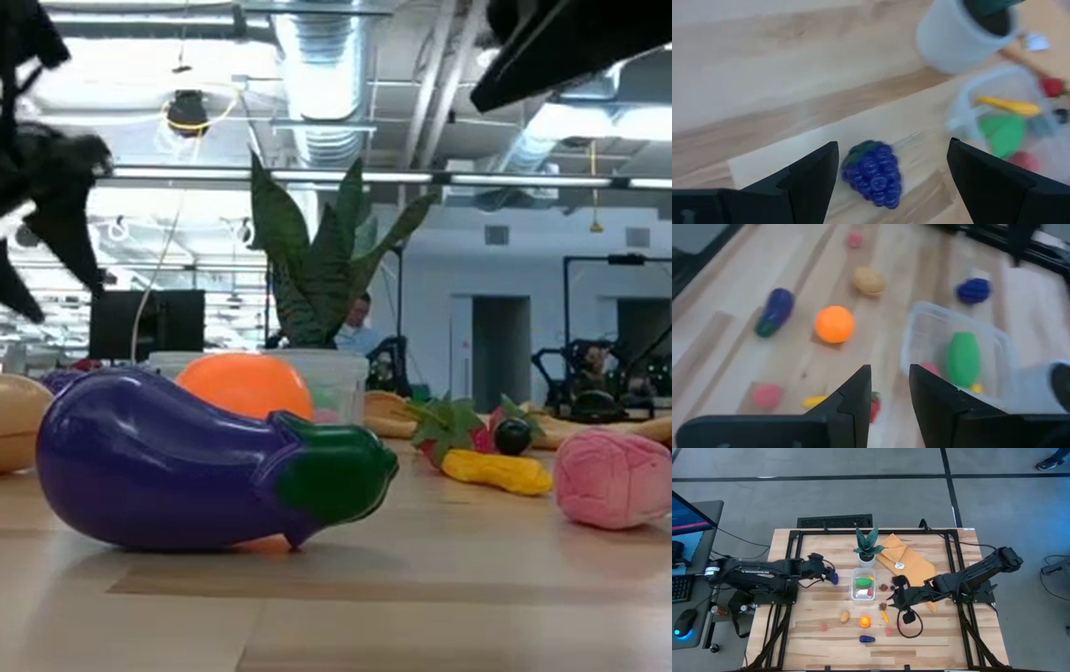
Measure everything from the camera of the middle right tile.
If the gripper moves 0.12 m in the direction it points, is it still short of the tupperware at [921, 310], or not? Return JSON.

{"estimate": true}

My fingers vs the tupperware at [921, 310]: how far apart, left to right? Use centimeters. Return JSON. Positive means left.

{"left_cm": -6.4}

